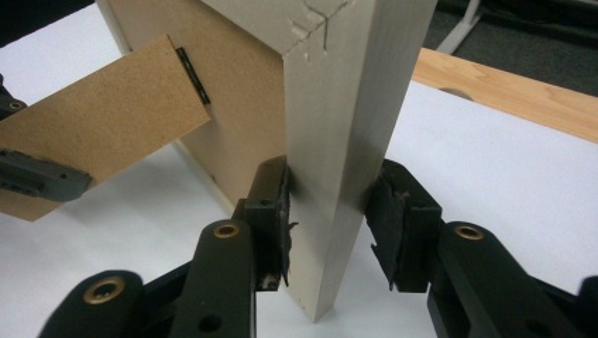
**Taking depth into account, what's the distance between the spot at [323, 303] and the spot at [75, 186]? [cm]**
15.6 cm

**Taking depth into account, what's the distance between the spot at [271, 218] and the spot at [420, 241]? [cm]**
3.8 cm

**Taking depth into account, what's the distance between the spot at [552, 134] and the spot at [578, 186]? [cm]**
5.7 cm

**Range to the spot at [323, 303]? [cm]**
17.7 cm

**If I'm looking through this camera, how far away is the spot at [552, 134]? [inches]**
11.0 in

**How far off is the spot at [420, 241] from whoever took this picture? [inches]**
3.0 in

